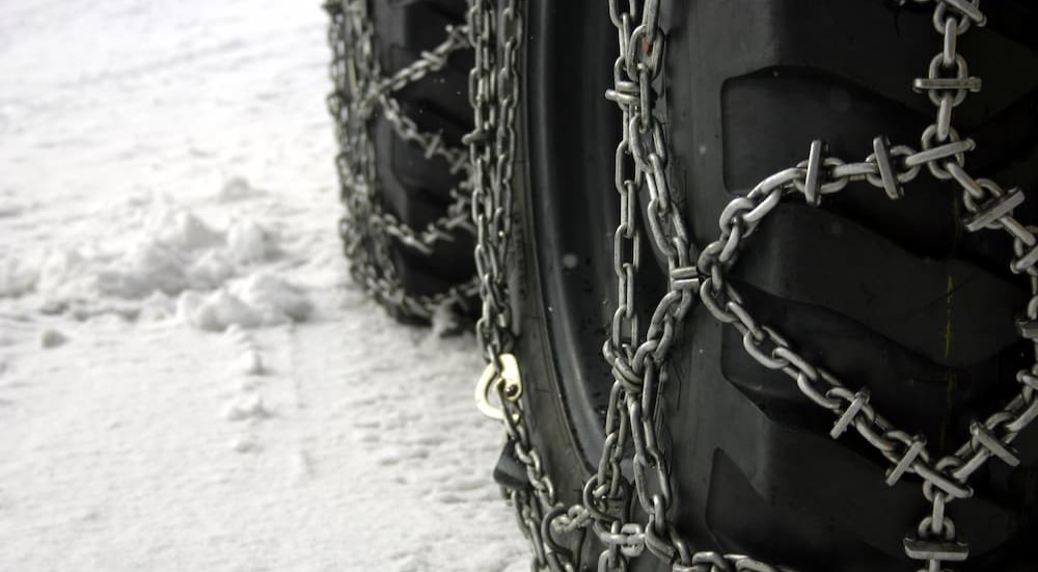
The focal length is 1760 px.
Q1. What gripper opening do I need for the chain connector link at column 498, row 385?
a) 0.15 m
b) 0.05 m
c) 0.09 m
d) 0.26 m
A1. b)

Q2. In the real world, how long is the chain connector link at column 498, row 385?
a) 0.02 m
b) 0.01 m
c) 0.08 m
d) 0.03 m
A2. c)

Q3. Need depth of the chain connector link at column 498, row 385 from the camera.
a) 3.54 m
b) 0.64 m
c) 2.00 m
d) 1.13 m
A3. c)

